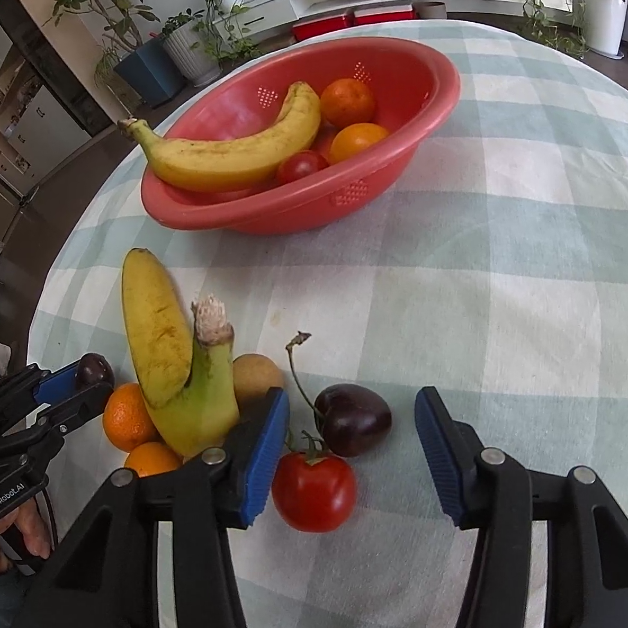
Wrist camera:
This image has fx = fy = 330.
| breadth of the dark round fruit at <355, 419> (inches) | 1 |
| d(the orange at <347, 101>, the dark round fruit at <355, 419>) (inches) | 7 |
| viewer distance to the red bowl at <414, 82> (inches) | 6 |
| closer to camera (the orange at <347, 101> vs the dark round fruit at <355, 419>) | dark round fruit |
